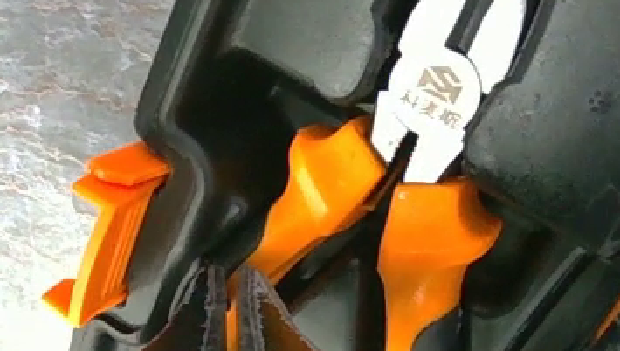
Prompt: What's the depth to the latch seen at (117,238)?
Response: Looks like 0.141 metres.

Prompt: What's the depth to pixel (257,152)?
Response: Looks like 0.147 metres.

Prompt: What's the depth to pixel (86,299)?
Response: Looks like 0.142 metres.

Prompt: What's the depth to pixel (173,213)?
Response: Looks like 0.142 metres.

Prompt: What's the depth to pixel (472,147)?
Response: Looks like 0.124 metres.

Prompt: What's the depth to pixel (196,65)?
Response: Looks like 0.138 metres.

